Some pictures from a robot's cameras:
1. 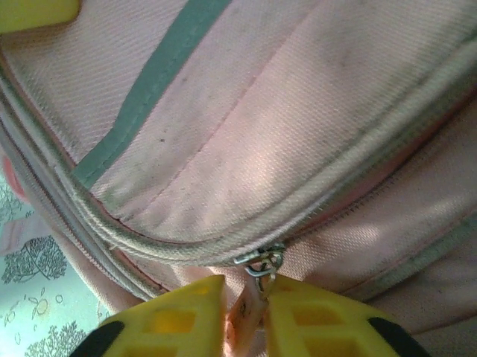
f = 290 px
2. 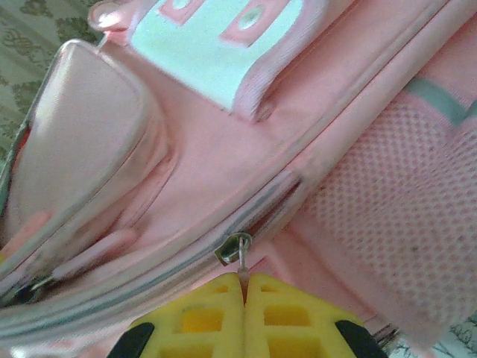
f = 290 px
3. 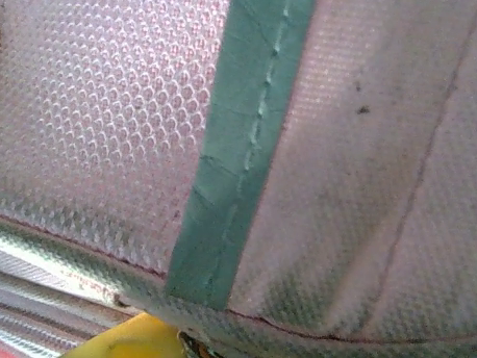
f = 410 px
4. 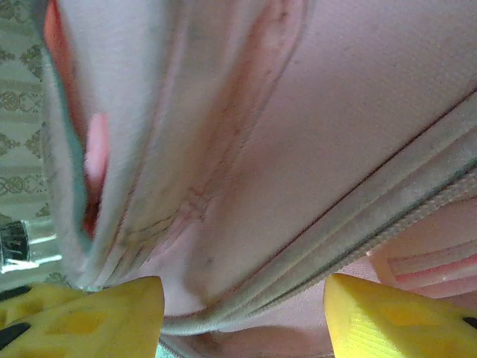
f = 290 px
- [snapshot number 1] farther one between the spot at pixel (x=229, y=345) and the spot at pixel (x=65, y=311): spot at pixel (x=65, y=311)
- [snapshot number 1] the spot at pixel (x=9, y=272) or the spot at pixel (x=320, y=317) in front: spot at pixel (x=320, y=317)
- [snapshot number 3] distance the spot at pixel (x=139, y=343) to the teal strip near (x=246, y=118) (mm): 44
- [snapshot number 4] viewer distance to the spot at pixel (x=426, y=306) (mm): 69
